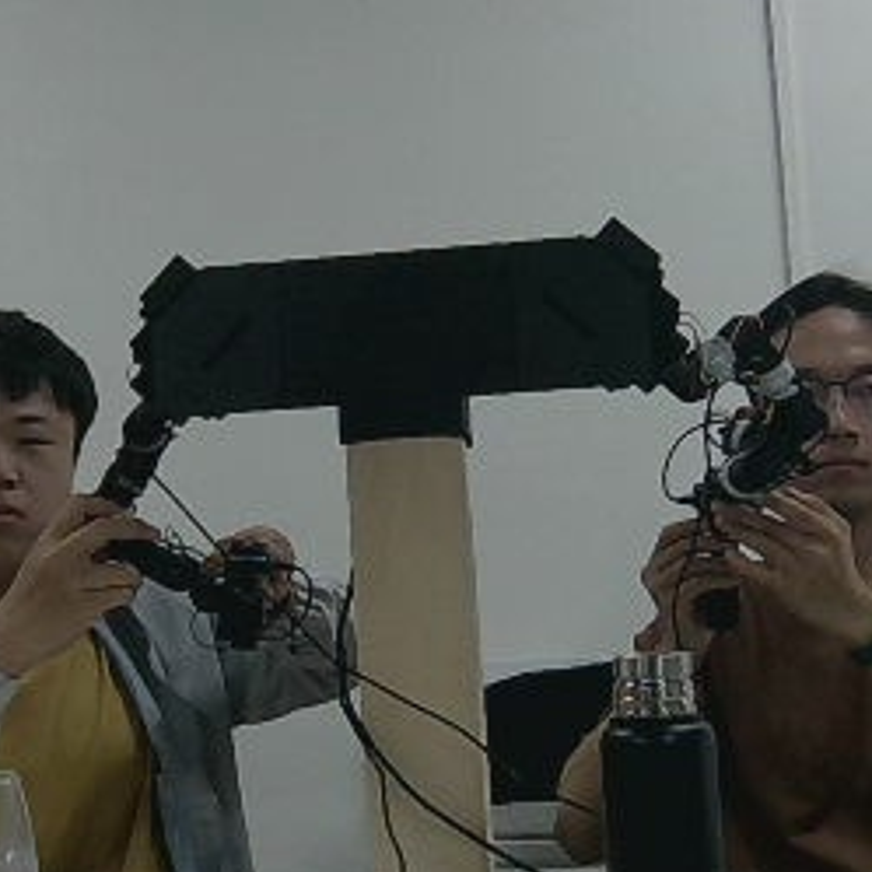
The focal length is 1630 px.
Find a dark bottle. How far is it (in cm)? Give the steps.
Position in the image: (660, 747)
Edges: (607, 825), (719, 818)
Span in pixels = √((719 − 607)² + (825 − 818)²) = 112 px
Actual span ≈ 6.6 cm
Distance = focal length × actual span / span in pixels = 1630 × 6.6 / 112 = 96.1 cm
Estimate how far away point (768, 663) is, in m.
1.67
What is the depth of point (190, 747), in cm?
166.8
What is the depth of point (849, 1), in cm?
256.9
